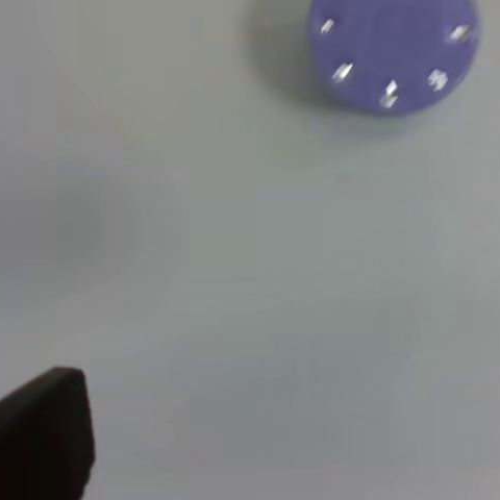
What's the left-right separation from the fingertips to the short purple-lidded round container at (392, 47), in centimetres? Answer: Right by 2.8 centimeters.
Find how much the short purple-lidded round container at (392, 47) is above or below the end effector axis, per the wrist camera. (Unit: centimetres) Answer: Up by 4.8 centimeters.
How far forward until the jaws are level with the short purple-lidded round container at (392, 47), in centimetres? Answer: 21.1 centimeters.
